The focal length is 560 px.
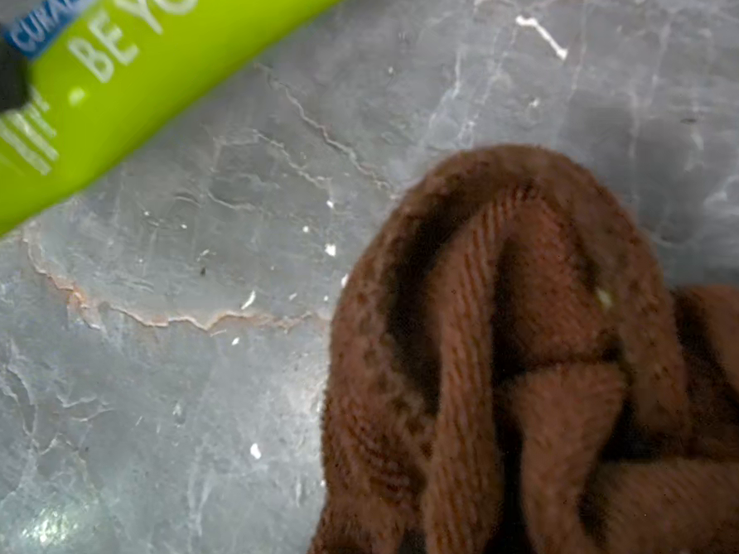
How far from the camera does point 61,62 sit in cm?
12.6

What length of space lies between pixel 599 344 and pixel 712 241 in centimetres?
3.8

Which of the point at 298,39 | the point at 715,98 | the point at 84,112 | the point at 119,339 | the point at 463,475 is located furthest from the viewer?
the point at 119,339

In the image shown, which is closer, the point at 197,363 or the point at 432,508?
the point at 432,508

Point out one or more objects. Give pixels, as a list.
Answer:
- crumpled brown cloth (572, 378)

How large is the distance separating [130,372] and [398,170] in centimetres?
9.7

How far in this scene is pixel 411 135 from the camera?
132mm

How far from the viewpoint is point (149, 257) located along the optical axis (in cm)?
17.5

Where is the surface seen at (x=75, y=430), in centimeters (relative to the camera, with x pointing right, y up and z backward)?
(-8.4, -4.1, -18.3)

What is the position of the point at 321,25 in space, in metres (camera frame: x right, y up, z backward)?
(-0.012, 0.064, -0.150)

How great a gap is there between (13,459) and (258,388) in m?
0.098

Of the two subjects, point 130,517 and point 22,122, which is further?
point 130,517

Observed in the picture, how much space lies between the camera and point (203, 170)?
0.167m

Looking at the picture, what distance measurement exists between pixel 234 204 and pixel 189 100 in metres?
0.031

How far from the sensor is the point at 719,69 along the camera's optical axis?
0.097m

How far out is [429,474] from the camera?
0.080m

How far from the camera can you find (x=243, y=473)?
14.9cm

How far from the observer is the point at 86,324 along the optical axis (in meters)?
0.186
